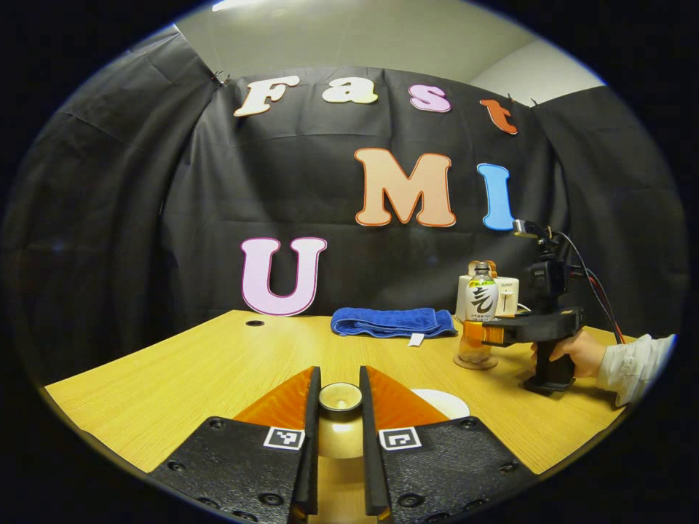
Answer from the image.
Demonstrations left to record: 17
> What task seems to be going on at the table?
Two grippers seem to be handling a bottle and a round-topped object on the table.
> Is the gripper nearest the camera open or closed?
It is partly closed, with its jaws around a round-topped object.
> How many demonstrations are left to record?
17 demonstrations
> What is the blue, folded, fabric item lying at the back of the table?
A towel
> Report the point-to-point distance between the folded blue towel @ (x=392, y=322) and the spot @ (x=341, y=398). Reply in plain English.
The distance from the folded blue towel @ (x=392, y=322) to the spot @ (x=341, y=398) is 50.0 cm.
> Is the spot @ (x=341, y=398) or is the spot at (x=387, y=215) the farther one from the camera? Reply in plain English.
Of the spot @ (x=341, y=398) and the spot at (x=387, y=215), the one sitting further away is the spot at (x=387, y=215).
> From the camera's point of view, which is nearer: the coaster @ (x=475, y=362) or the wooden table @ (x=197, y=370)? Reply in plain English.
Between the coaster @ (x=475, y=362) and the wooden table @ (x=197, y=370), the one closer to the camera is the wooden table.
